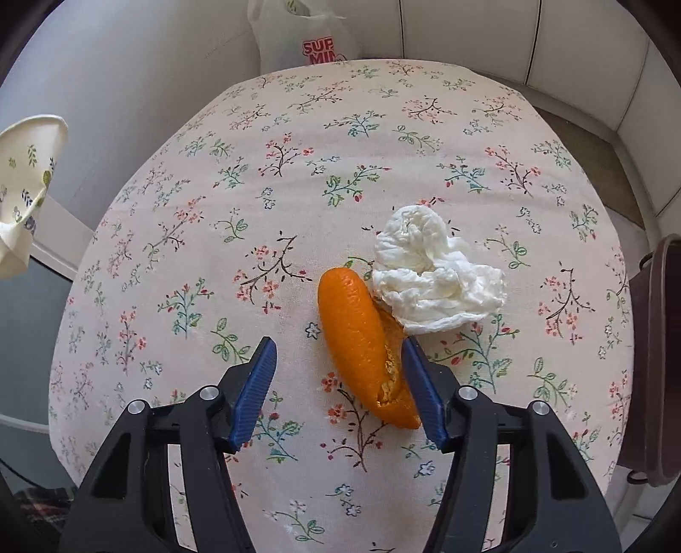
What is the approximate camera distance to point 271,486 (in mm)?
116

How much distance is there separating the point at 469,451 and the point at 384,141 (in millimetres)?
219

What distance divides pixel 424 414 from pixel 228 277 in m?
0.152

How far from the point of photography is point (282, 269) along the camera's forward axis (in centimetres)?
16.9

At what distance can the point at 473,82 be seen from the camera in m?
0.233

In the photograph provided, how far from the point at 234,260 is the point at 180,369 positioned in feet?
0.294

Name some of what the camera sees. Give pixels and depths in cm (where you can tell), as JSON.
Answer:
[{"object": "dark brown bin", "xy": [659, 362]}, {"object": "crumpled white tissue", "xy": [430, 272], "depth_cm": 12.5}, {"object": "table", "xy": [297, 149], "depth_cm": 21.6}, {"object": "orange peel", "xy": [362, 335], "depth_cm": 11.8}]

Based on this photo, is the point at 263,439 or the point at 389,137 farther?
the point at 389,137

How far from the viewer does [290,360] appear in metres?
0.145

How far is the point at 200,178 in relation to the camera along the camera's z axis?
0.749 feet

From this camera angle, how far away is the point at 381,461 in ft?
0.377

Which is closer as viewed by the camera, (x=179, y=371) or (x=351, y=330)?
(x=351, y=330)

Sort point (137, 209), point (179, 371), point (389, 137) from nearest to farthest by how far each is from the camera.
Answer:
point (179, 371) → point (389, 137) → point (137, 209)

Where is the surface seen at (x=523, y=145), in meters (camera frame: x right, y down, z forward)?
(0.174, -0.126, 0.181)

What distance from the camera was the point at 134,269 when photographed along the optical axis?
199mm

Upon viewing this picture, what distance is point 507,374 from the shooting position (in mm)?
120

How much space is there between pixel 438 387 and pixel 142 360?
0.697 feet

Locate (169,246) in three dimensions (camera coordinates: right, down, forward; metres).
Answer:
(-0.154, -0.029, 0.199)
